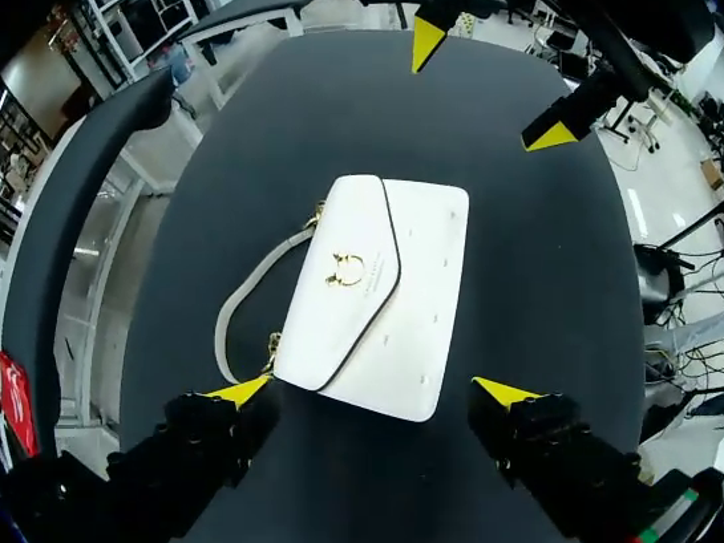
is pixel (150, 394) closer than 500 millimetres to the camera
Yep.
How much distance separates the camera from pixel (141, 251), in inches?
51.7 inches.
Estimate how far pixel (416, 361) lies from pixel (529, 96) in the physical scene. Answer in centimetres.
52.6 centimetres.
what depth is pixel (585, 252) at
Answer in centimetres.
27.5 centimetres.
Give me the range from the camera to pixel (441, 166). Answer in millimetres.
331 millimetres.
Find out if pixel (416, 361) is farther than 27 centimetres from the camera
Nope.
